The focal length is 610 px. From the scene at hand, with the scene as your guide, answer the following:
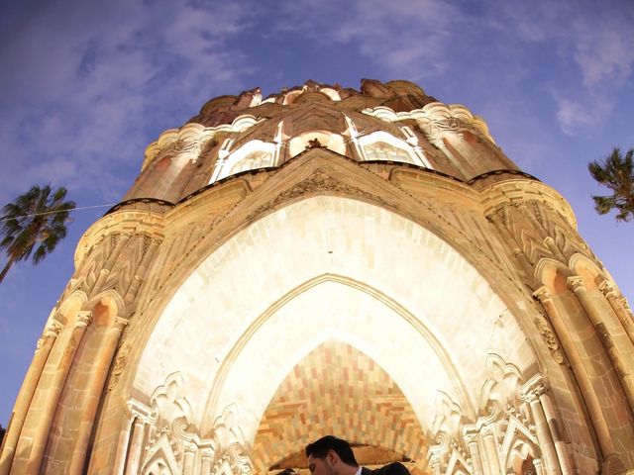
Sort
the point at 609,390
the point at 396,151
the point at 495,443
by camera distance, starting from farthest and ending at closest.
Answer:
the point at 396,151, the point at 495,443, the point at 609,390

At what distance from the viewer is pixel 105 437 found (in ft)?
30.7

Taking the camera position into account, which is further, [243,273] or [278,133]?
[278,133]

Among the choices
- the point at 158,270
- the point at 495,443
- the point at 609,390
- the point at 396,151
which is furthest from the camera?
the point at 396,151

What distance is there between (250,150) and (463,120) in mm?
7214

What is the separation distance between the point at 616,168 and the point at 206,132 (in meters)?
12.7

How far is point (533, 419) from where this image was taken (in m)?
9.30

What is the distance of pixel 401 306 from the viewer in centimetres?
1302

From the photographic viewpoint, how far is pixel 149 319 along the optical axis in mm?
11008

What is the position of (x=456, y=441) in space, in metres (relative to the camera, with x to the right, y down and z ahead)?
(2.60, 3.82, 11.30)

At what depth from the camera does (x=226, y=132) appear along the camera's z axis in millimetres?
20891

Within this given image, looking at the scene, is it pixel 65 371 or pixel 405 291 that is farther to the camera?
pixel 405 291

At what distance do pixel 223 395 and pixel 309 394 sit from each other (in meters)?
4.47

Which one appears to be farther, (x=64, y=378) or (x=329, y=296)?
(x=329, y=296)

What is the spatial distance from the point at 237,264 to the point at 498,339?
213 inches

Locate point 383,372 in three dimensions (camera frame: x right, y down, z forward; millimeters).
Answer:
(1776, 3591, 16094)

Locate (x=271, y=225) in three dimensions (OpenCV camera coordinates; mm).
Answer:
(-947, -260, 12734)

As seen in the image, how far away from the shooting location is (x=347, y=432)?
55.9 ft

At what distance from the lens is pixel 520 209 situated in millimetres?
12688

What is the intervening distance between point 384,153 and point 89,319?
9.88 m

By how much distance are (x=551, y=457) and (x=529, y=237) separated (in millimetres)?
4369

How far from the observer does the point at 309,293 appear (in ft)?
45.1

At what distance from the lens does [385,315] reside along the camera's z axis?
1338 cm
